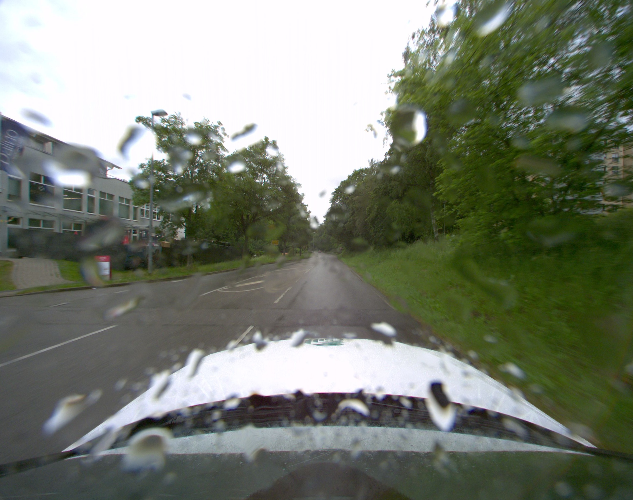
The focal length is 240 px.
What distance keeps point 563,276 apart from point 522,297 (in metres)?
1.01

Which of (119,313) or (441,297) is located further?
(441,297)

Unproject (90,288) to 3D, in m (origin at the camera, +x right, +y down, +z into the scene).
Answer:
(-9.07, 1.54, 9.31)

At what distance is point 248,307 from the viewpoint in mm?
6340

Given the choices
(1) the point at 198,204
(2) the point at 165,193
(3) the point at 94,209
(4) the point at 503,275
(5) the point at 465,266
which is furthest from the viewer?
(3) the point at 94,209

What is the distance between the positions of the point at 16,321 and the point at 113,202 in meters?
27.8

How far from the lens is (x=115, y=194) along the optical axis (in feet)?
87.7

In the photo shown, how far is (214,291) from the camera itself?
28.5 feet

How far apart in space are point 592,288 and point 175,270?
59.3 ft

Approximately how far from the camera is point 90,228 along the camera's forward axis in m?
25.1

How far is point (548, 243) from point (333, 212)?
49.5 m

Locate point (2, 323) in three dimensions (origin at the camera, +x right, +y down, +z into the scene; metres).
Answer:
(-6.71, 1.55, 4.98)

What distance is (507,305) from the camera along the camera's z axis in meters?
5.56

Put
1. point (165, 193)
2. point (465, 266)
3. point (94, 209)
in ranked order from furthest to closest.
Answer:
1. point (94, 209)
2. point (165, 193)
3. point (465, 266)

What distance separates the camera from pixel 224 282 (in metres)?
11.4

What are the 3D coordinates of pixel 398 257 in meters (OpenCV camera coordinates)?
(6.22, 0.71, 19.03)

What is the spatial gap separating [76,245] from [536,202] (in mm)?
25353

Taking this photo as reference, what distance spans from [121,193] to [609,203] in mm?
38267

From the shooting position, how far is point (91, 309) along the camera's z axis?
6.22 metres

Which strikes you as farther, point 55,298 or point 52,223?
point 52,223

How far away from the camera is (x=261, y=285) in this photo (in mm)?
10251

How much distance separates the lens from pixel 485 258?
8485 mm

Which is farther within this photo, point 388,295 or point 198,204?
point 198,204
